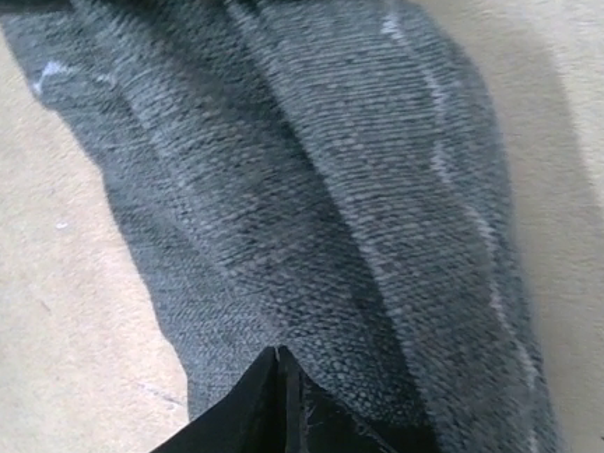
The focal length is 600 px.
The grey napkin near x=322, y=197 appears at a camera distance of 10cm.
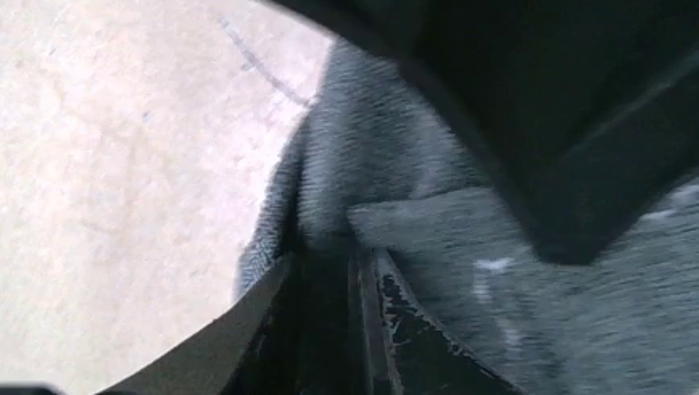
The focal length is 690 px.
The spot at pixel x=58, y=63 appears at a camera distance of 18cm.
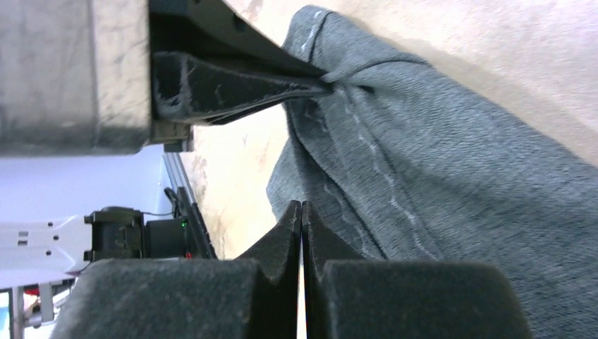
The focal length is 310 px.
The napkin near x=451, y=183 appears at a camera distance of 13cm.
